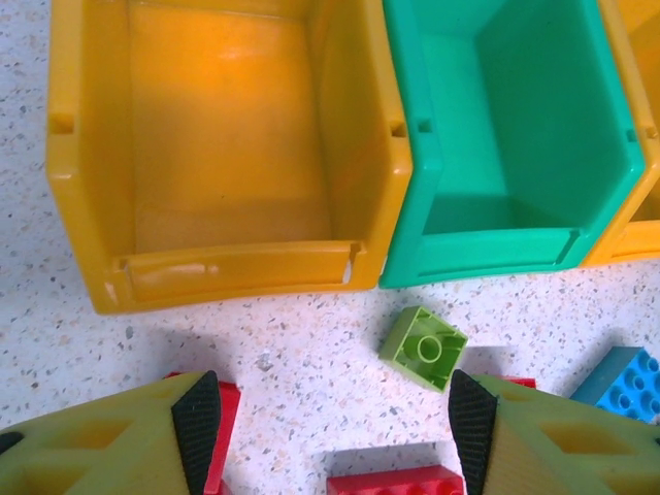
**Question:** Not the length, the width: how wide is the small green brick at <423, 348> (inches)?
**Answer:** Close to 1.4 in.

**Question:** How far does the small green brick at <423, 348> lie from the point of view of this shot (inches)?
**Answer:** 8.1 in.

**Question:** Any idea how far the red lego at <434, 480> is from the yellow bin at <230, 160> (inches)?
**Answer:** Approximately 7.5 in.

